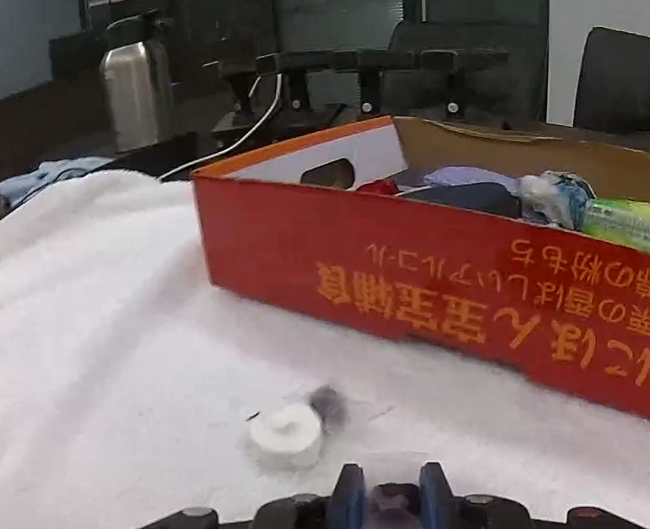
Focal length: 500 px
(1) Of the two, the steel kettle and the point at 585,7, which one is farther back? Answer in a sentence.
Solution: Of the steel kettle and the point at 585,7, the more distant from the viewpoint is the point at 585,7.
